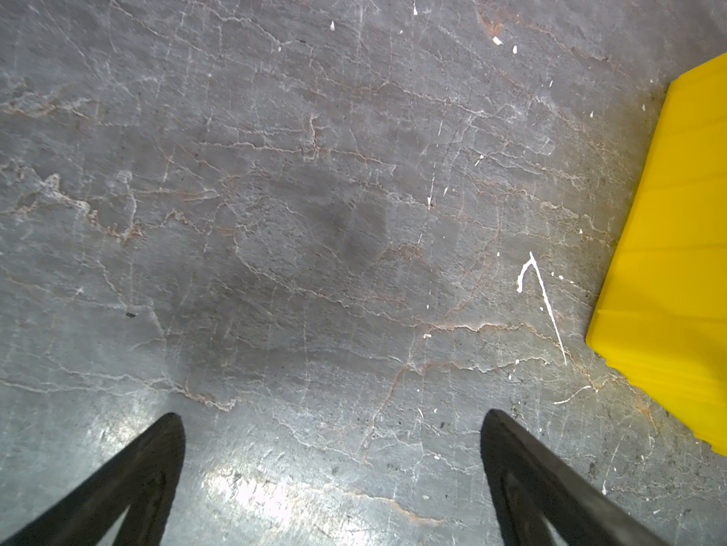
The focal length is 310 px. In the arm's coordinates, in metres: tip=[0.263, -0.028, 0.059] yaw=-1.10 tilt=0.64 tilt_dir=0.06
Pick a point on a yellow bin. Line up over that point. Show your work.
Yellow bin: pixel (681, 319)
Where the gripper would land: (299, 393)
Offset right in the picture ≈ 0.186 m
Offset up in the picture ≈ 0.031 m
Picture right, in the arm's axes = (cos(yaw), sin(yaw)) = (cos(-1.10), sin(-1.10)) = (0.454, -0.891)
Picture up, in the arm's axes = (-sin(yaw), cos(yaw)) = (0.891, 0.454)
Move = offset right × picture right + offset up × picture up = 0.186 × (0.454, -0.891) + 0.031 × (0.891, 0.454) = (0.112, -0.152) m
New position = tip + move = (0.263, -0.028) + (0.112, -0.152) = (0.375, -0.180) m
Length of the move = √(0.112² + (-0.152)²) = 0.189 m
Lined up before the move (within 0.02 m)? 0.189 ≥ 0.02, so no
